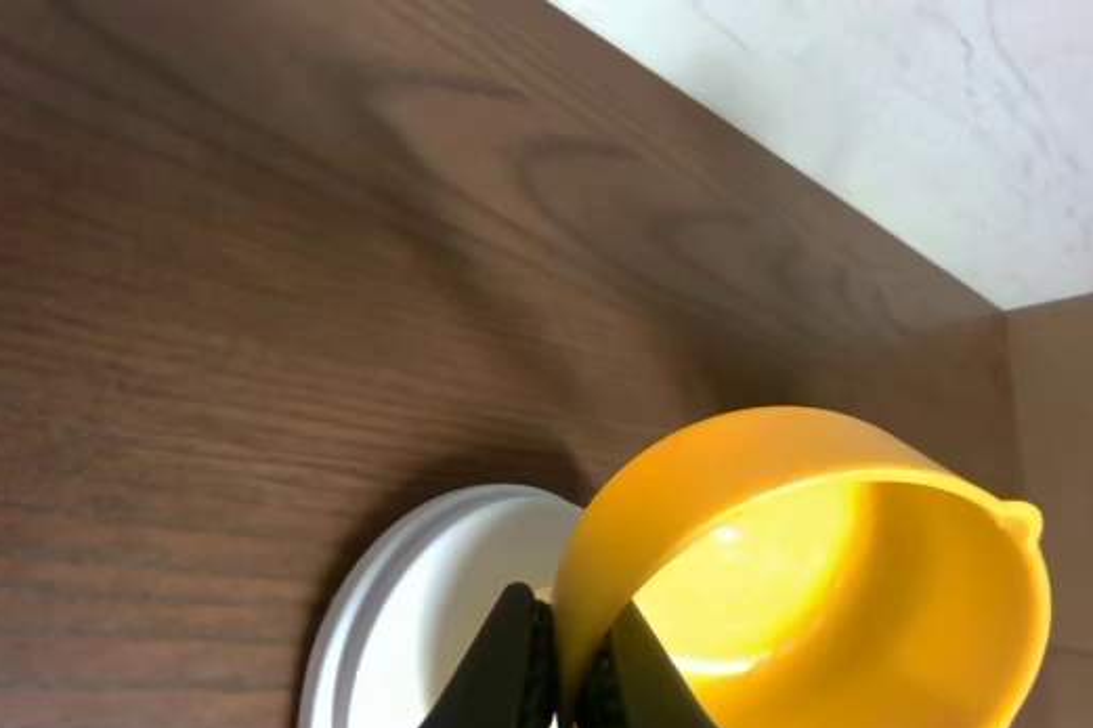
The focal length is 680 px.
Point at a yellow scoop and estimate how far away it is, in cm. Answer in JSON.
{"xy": [831, 573], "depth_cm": 11.0}
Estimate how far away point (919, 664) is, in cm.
10.0
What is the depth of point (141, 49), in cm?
22.6
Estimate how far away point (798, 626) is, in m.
0.12
